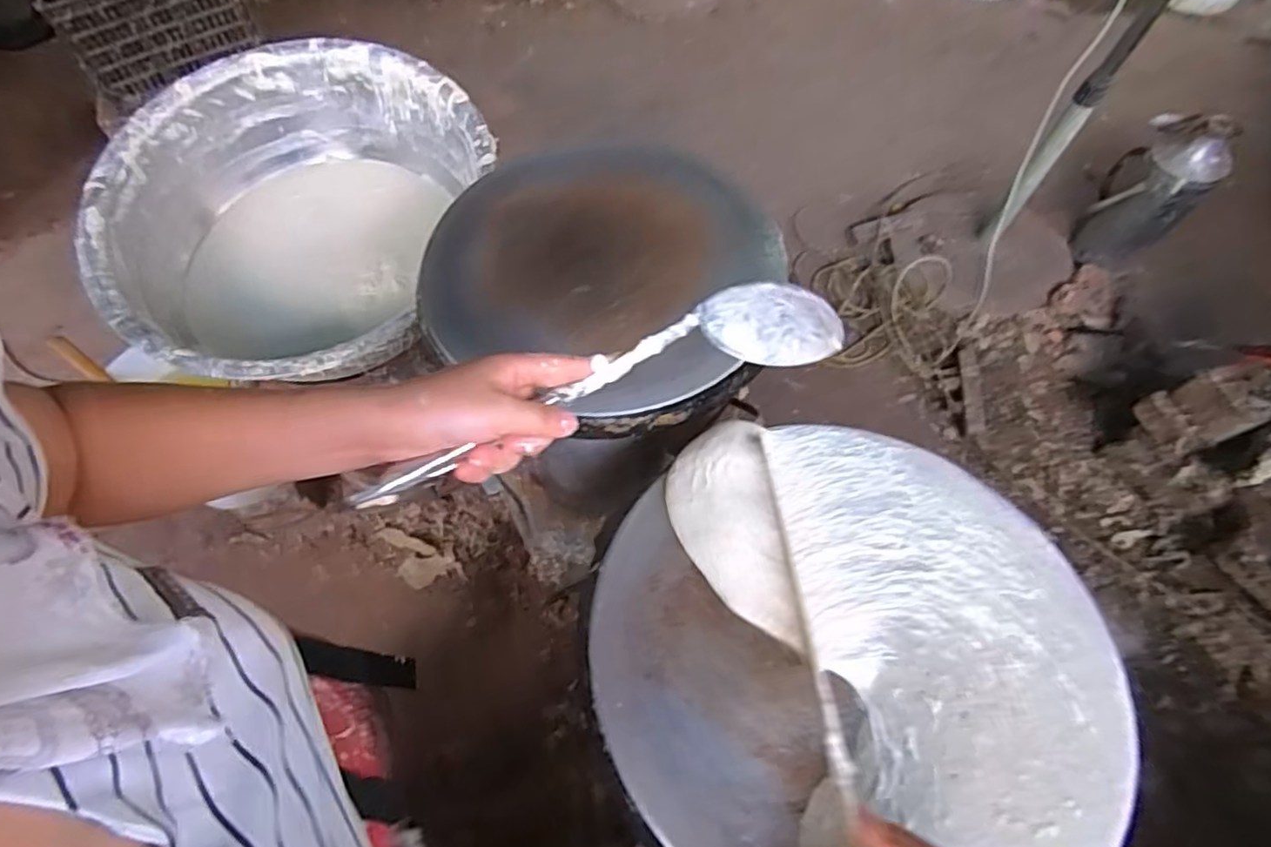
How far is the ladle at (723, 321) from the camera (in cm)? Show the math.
Edges: (352, 494), (844, 332)
Actual span ≈ 33.5 cm
Apparent span = √((844 - 352)² + (494 - 332)²) = 518 px
Focal length ≈ 660 px
Depth = focal length · actual span / apparent span = 660 · 33.5 / 518 = 42.7 cm
